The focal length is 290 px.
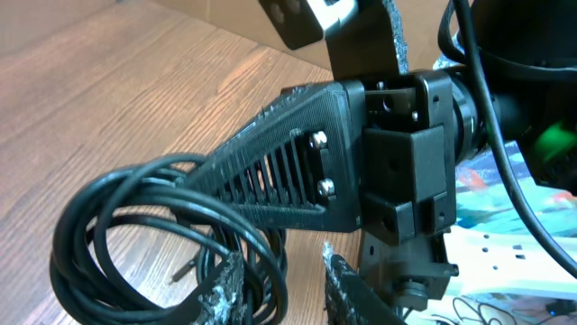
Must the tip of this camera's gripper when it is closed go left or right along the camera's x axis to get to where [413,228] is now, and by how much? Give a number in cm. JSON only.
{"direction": "right", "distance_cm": 4.9}

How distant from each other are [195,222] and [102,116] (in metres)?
0.516

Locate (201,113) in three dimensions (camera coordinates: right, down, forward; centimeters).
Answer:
(-17.6, -9.9, 58.5)

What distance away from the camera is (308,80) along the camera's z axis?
29.36 inches

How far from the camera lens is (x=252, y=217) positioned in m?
0.119

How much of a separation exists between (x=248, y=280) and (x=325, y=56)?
0.741 meters

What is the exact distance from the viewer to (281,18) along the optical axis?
139mm

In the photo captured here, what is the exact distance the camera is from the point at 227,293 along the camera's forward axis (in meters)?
0.069

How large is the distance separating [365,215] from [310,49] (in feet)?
2.369

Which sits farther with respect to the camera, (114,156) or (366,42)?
(114,156)

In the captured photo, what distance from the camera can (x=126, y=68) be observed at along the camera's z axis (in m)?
0.617

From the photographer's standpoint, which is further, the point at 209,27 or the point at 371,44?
the point at 209,27

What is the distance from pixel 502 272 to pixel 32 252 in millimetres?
535

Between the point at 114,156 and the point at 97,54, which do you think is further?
the point at 97,54

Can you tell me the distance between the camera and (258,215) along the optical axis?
0.120 m

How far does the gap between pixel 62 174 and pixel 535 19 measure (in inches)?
21.64

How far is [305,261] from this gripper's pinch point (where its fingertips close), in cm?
36.6

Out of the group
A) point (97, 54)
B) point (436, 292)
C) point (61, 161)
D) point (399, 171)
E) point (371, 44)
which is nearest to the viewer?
point (399, 171)

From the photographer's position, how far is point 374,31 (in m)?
0.130

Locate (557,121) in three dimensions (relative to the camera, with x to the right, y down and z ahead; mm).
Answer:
(147, -23, 159)

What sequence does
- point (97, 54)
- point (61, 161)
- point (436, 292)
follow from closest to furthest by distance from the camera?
point (436, 292)
point (61, 161)
point (97, 54)

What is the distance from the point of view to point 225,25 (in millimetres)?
799

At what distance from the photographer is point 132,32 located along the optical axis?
70.1cm

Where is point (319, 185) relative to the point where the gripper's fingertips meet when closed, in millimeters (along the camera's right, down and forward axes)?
(13, -24, 27)

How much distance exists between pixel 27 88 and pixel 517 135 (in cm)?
70.6

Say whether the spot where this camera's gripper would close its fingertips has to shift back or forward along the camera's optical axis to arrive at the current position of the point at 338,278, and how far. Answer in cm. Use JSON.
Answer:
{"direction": "back", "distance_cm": 1.7}

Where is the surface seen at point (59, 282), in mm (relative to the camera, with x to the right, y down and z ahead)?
(-87, 45, 110)
